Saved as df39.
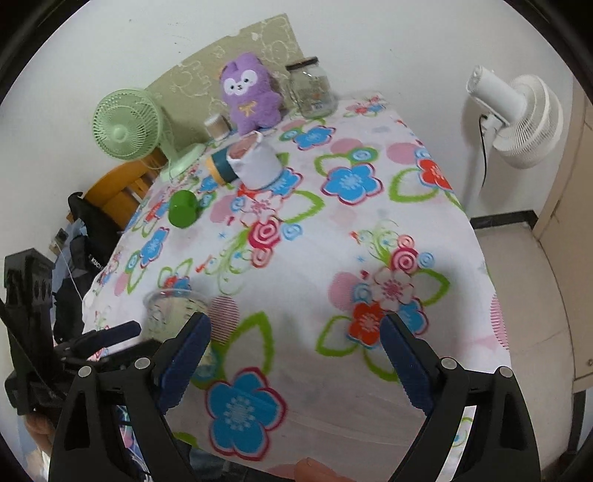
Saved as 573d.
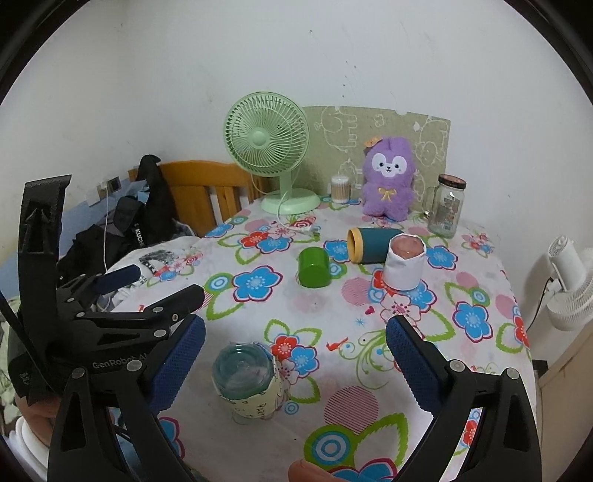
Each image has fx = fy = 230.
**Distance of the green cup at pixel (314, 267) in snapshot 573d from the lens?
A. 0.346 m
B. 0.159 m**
A

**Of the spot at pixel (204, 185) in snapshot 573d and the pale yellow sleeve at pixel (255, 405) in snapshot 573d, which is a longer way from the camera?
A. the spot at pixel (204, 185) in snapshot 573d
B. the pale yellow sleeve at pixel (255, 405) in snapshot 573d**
A

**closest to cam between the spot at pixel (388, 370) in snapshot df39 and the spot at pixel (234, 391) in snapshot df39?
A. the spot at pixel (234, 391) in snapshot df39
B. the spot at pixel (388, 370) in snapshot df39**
B

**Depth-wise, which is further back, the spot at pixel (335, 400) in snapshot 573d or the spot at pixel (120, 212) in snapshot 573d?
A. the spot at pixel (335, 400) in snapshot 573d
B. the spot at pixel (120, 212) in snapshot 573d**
B

